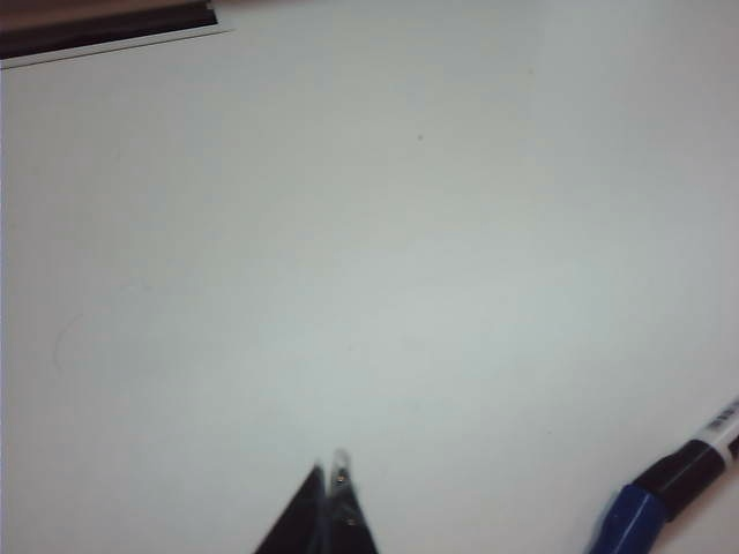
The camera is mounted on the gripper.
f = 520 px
> Please determine how far apart the spot at pixel 270,238 and the spot at pixel 159,217 are. Answer in centimetres.
6.8
> So how far away from us is the spot at pixel 159,217 in this picture (centimetres)?
30.0
> What's the depth to the spot at pixel 318,320 (centimetres)?
25.0
> Depth order question: does the spot at pixel 57,98 come after the spot at pixel 270,238 going away from the camera?
Yes.
